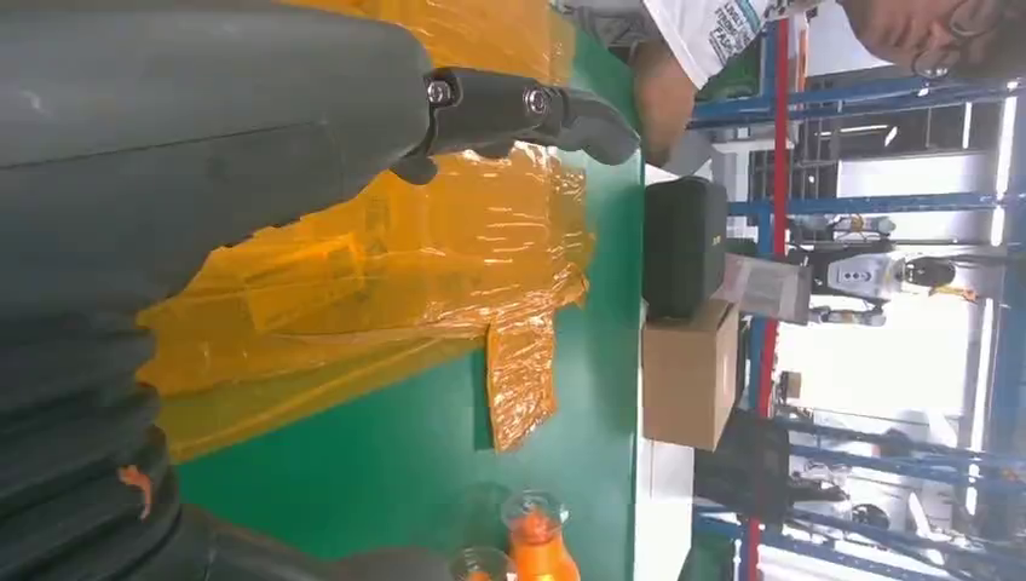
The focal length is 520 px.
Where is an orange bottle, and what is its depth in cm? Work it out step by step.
Location: (536, 515)
Edges: (510, 544), (561, 534)
Size in the image = √((561 − 510)² + (544 − 534)²) = 52 px
Actual size ≈ 4.8 cm
Depth = focal length × actual size ÷ size in the image = 520 × 4.8 ÷ 52 = 48.0 cm
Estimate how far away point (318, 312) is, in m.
0.287
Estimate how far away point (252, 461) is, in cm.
26.2
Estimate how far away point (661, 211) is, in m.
0.829
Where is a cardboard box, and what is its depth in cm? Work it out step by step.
Location: (689, 350)
Edges: (685, 444), (691, 320)
Size in the image = √((691 − 685)² + (444 − 320)²) = 124 px
Actual size ≈ 20.9 cm
Depth = focal length × actual size ÷ size in the image = 520 × 20.9 ÷ 124 = 87.6 cm
